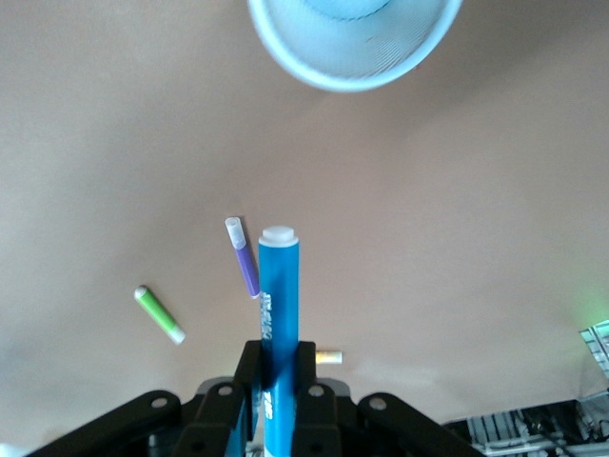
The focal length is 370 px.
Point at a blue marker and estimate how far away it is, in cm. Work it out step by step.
Pixel: (278, 243)
Edges: (262, 341), (297, 341)
Span in the image = 297 - 262 = 35 px
True span ≈ 1.4 cm
Distance = focal length * true span / span in the image = 370 * 1.4 / 35 = 14.8 cm
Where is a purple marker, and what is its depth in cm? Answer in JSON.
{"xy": [233, 224], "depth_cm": 38.9}
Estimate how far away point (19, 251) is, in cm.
45.0
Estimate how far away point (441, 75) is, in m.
0.273
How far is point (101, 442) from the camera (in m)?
0.093
